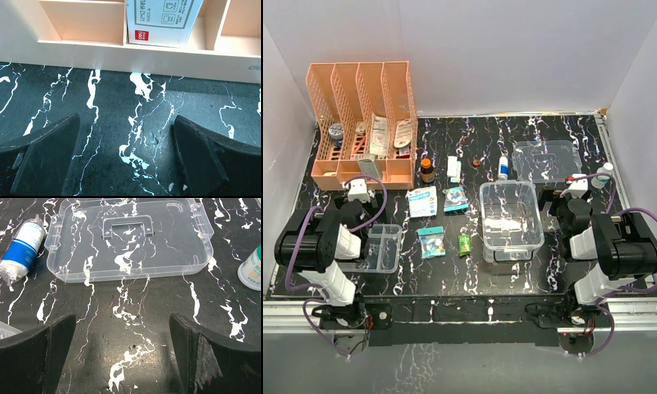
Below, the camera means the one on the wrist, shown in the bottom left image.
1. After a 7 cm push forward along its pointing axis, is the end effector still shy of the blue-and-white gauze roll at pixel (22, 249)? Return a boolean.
true
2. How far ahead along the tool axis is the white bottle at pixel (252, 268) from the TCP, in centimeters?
6.1 cm
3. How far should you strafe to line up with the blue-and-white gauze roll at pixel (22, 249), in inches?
left by 5.5 in
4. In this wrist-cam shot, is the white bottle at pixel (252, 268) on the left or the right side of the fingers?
right
